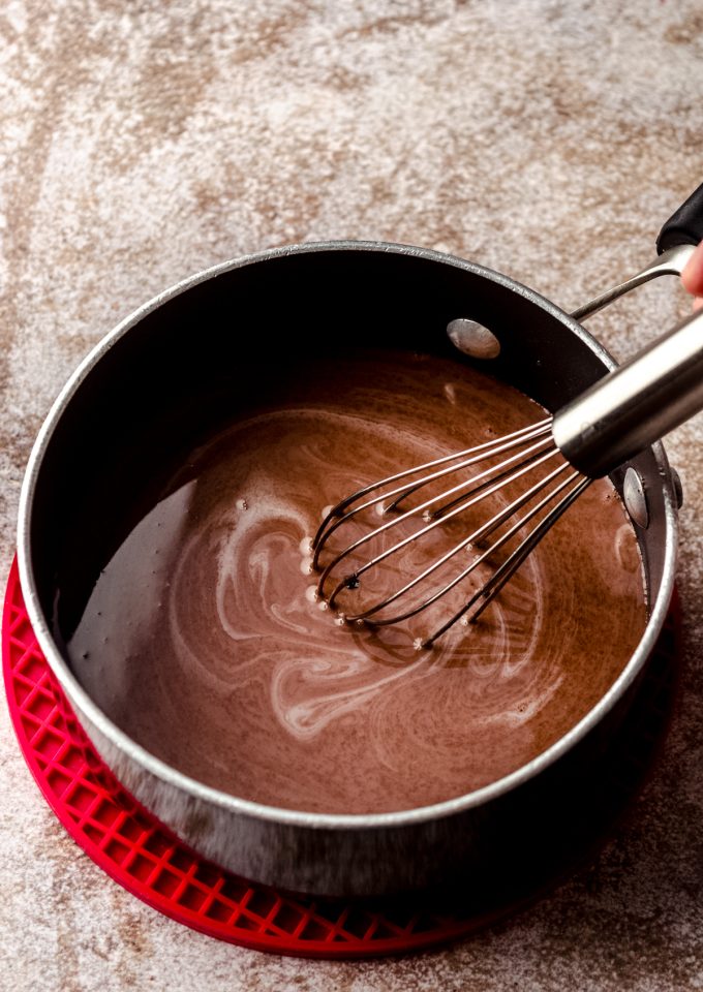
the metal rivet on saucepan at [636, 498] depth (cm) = 41.0
